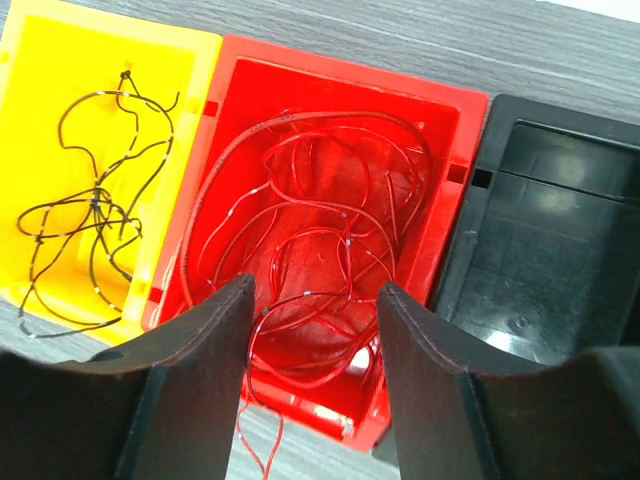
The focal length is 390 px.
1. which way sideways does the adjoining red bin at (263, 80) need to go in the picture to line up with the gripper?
Right
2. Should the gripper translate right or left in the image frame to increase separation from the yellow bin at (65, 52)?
Right
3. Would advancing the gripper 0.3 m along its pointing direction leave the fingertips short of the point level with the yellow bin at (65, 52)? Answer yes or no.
No
